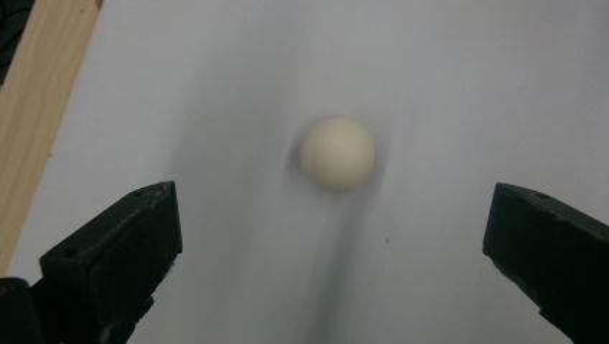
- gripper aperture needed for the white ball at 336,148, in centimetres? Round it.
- The white ball at 336,148: about 4 cm.
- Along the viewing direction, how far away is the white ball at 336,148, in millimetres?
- 157 mm or so.
